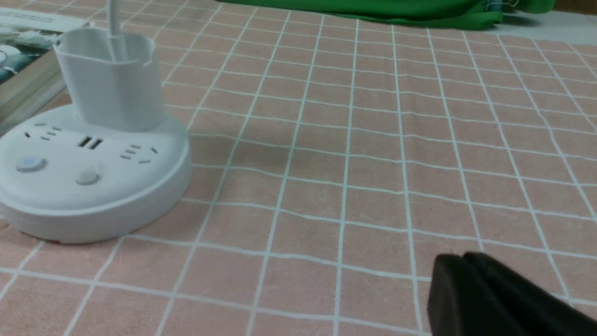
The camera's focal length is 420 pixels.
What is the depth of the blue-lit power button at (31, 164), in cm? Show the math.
Actual span ≈ 1.8 cm
Endpoints: (17, 164), (45, 164)
Apparent span = 45 - 17 = 28 px
Depth = focal length · actual span / apparent span = 420 · 1.8 / 28 = 27.0 cm
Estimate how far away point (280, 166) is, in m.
0.354
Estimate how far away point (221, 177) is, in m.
0.337
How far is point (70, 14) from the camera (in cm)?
55.5
